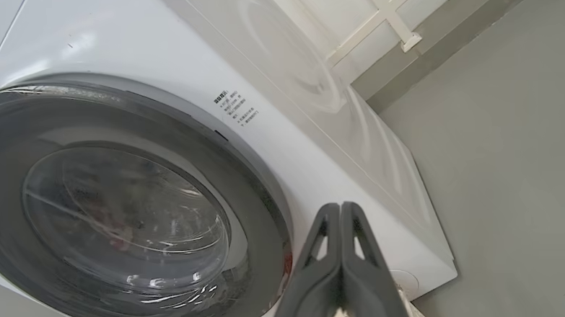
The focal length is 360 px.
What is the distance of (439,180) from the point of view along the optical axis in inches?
32.11

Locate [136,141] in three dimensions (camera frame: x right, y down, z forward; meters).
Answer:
(-0.180, -0.020, 0.464)

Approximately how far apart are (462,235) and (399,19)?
893 millimetres

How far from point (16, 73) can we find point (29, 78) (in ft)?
0.054

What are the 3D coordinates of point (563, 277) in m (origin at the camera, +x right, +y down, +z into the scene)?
(0.413, 0.176, 0.459)

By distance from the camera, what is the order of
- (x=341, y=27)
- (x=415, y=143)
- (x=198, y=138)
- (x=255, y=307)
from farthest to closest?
(x=341, y=27) → (x=415, y=143) → (x=255, y=307) → (x=198, y=138)

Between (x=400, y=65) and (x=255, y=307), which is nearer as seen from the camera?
(x=255, y=307)

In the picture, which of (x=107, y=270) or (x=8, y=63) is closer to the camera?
(x=8, y=63)

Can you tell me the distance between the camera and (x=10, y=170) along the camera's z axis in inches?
20.30

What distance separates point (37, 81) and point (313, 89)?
0.358m

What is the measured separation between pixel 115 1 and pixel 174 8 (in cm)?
5.9

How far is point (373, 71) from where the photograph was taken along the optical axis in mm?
1385

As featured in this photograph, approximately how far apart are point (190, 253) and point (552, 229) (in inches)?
24.57

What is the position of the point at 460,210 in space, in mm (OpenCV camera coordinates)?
(375, 110, 705)

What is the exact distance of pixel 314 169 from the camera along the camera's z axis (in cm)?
48.6

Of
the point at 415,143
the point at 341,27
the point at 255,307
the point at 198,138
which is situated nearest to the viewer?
the point at 198,138

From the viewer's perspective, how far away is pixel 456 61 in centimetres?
112.3

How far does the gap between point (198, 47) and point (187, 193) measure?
0.245 m

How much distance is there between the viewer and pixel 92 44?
0.430m

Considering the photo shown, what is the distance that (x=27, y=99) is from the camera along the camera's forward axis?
0.436 meters

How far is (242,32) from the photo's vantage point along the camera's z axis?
0.504 m

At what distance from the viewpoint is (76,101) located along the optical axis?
0.433 m

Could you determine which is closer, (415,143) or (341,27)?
(415,143)
